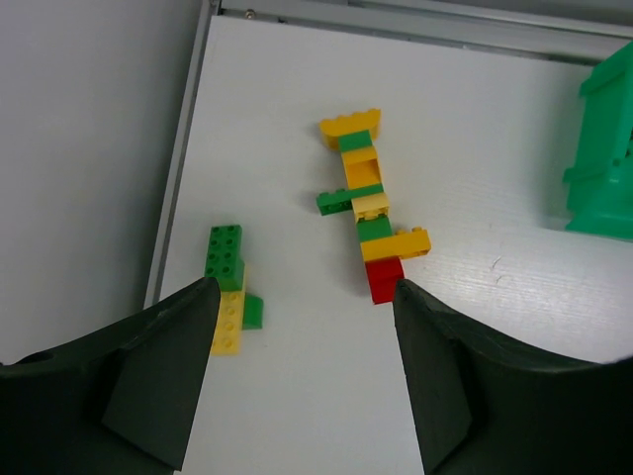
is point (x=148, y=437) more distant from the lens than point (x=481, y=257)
no
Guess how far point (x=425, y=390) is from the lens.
105 millimetres
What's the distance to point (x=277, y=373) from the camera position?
415 millimetres
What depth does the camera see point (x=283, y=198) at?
418 millimetres
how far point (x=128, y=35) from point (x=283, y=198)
251 millimetres
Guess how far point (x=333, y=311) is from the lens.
411 millimetres
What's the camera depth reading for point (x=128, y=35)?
422 millimetres
